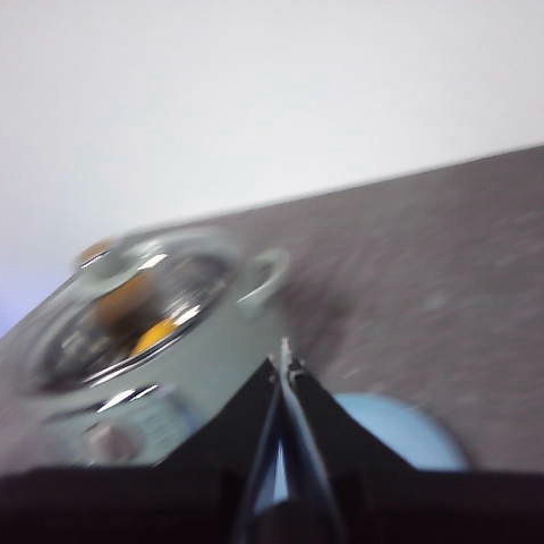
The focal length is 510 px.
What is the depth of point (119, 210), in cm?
111.9
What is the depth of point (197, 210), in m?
1.030
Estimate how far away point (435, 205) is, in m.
0.673
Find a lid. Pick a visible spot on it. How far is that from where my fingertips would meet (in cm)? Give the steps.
Where the fingertips would meet: pixel (281, 368), depth ≈ 13.4 cm
Lid: pixel (133, 299), depth ≈ 56.8 cm
Ahead = object depth − fingertip depth = 56.8 − 13.4 = 43.4 cm
Right of the fingertips ≈ -16.6 cm
Down from the fingertips ≈ 0.7 cm
Straight-line distance = √(ahead² + right² + down²) = √(43.4² + (-16.6)² + 0.7²) = 46.5 cm
